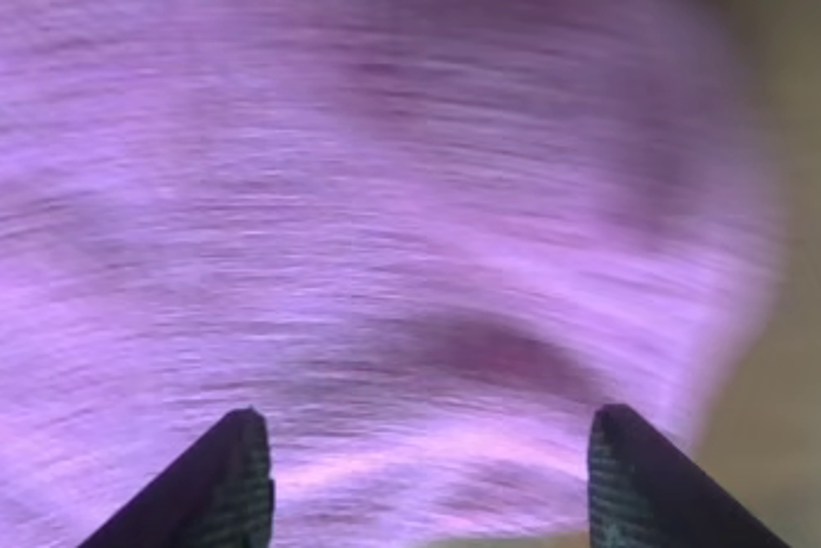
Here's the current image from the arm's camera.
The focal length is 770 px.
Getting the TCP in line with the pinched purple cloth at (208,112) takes 3.8 centimetres to the left and 2.6 centimetres up.
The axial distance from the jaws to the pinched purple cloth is 5.6 centimetres.
